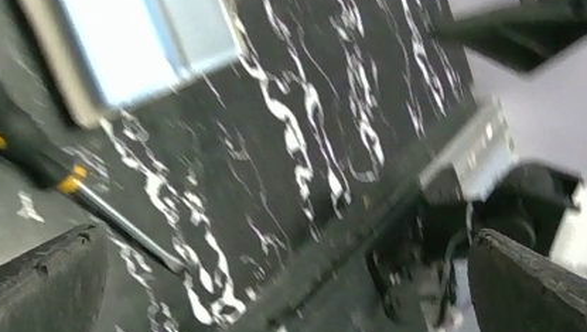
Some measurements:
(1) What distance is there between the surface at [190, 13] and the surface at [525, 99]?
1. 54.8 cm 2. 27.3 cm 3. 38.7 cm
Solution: 1
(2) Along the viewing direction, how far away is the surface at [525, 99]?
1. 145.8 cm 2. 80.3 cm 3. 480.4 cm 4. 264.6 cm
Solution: 2
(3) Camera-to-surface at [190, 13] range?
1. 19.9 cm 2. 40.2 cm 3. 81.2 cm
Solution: 2
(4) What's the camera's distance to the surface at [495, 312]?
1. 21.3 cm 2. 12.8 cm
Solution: 2
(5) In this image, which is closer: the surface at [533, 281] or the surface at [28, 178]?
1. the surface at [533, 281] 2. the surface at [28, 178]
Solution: 1
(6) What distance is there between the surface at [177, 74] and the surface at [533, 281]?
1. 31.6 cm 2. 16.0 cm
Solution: 1
